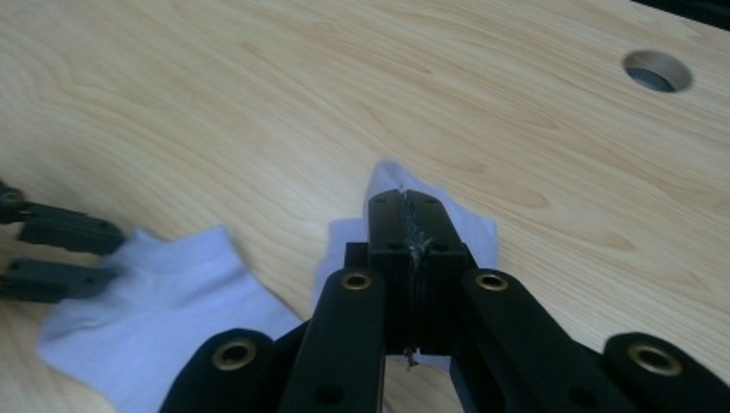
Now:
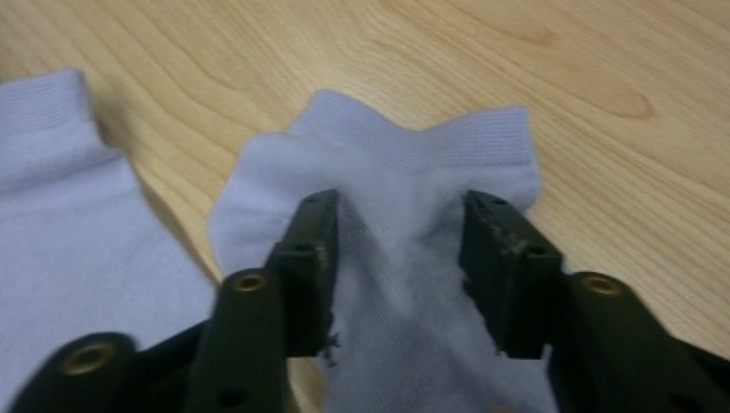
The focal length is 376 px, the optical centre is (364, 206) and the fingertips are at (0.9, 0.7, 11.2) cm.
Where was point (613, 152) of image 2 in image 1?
[530, 228]
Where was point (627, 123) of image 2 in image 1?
[534, 210]
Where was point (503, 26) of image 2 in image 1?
[456, 164]
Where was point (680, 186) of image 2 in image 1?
[571, 242]
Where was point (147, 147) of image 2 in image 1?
[262, 262]
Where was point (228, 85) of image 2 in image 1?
[304, 219]
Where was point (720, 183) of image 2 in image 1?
[591, 237]
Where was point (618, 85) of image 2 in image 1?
[526, 189]
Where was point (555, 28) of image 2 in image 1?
[485, 162]
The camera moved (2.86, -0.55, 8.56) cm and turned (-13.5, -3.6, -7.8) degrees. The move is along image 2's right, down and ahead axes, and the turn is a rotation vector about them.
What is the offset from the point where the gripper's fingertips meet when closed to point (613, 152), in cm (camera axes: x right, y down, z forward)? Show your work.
Match in image 1: (530, 228)
Lens distortion: small
Without the rotation = (530, 228) rotated by (13.5, 3.6, 7.8) degrees = (562, 163)
Shift in x = 562 − 613 = -51 px
Pixels from centre = 562 − 364 = 198 px
Depth = (focal length × move right − pixels from centre × move ahead) ÷ shift = (376 × 2.86 − 198 × 8.56) ÷ (-51) = (1075.36 − 1694.88) ÷ (-51) = -619.52 ÷ (-51) = 12.1 cm
Right of the camera ≈ 8.2 cm
Down from the camera ≈ -1.7 cm
From the fingertips = (right, down, depth) − fingertips = (8.2, -1.7, 12.1) − (0.9, 0.7, 11.2) = (7.3, -2.4, 0.9) cm
If I closed now, would that point be between the fingertips? no
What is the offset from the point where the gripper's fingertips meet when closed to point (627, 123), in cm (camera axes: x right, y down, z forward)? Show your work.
Match in image 1: (534, 210)
Lens distortion: small
Without the rotation = (534, 210) rotated by (13.5, 3.6, 7.8) degrees = (571, 145)
Shift in x = 571 − 627 = -56 px
Pixels from centre = 571 − 364 = 207 px
Depth = (focal length × move right − pixels from centre × move ahead) ÷ shift = (376 × 2.86 − 207 × 8.56) ÷ (-56) = (1075.36 − 1771.92) ÷ (-56) = -696.56 ÷ (-56) = 12.4 cm
Right of the camera = (x − centre x) × depth ÷ focal length = (627 − 364) × 12.4 ÷ 376 = 8.7 cm
Down from the camera = (y − centre y) × depth ÷ focal length = (123 − 206) × 12.4 ÷ 376 = -2.7 cm
From the fingertips = (right, down, depth) − fingertips = (8.7, -2.7, 12.4) − (0.9, 0.7, 11.2) = (7.8, -3.4, 1.2) cm
If I closed now, would that point be between the fingertips? no
